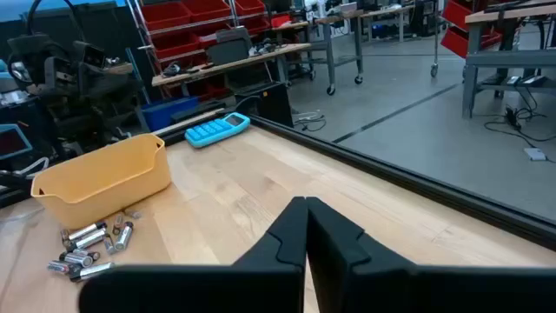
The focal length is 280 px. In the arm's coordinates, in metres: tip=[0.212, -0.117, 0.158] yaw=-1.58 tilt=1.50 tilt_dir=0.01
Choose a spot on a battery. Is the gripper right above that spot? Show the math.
Battery: pixel (124, 237)
Where the gripper would land: below the picture
Offset right in the picture ≈ -0.268 m
Offset up in the picture ≈ 0.221 m
Picture right, in the arm's axes = (cos(yaw), sin(yaw)) = (cos(-1.58), sin(-1.58)) = (-0.009, -1.000)
Picture up, in the arm's axes = (-sin(yaw), cos(yaw)) = (1.000, -0.009)
Move = offset right × picture right + offset up × picture up = -0.268 × (-0.009, -1.000) + 0.221 × (1.000, -0.009) = (0.223, 0.266) m
Goal = tip + move = (0.212, -0.117) + (0.223, 0.266) = (0.435, 0.149) m
Distance to move = √(0.223² + 0.266²) = 0.347 m
Lined up (within 0.02 m)? 0.347 ≥ 0.02, so no
